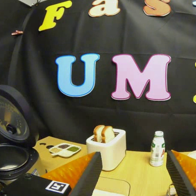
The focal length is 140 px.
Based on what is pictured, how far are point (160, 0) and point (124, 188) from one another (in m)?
1.279

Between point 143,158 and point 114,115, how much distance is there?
338 millimetres

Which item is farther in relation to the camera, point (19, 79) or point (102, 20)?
point (19, 79)

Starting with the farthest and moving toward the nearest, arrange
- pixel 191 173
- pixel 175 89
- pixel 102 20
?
pixel 102 20, pixel 175 89, pixel 191 173

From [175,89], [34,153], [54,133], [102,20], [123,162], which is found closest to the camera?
[34,153]

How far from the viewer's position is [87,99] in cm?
86.5

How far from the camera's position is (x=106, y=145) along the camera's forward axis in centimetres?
51.3

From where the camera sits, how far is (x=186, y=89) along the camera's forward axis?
66.6 centimetres

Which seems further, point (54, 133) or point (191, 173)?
point (54, 133)

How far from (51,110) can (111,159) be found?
60.0cm

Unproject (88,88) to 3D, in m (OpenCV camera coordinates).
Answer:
(-0.060, -0.066, 0.861)

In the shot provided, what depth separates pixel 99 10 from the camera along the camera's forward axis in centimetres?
82.6

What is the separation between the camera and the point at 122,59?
77.7 cm

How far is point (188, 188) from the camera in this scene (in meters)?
0.057

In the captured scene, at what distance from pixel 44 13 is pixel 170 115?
4.528 feet

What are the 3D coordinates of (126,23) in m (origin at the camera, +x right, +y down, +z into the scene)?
(0.156, -0.553, 0.765)

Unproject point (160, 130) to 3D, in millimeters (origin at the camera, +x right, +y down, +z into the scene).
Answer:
(360, 222, 728)

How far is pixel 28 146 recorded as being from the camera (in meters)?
0.404

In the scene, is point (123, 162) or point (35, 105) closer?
point (123, 162)

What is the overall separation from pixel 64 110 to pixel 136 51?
0.635 meters

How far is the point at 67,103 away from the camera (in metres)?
0.911

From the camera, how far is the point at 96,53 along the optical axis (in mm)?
835

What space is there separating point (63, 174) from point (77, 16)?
3.595ft
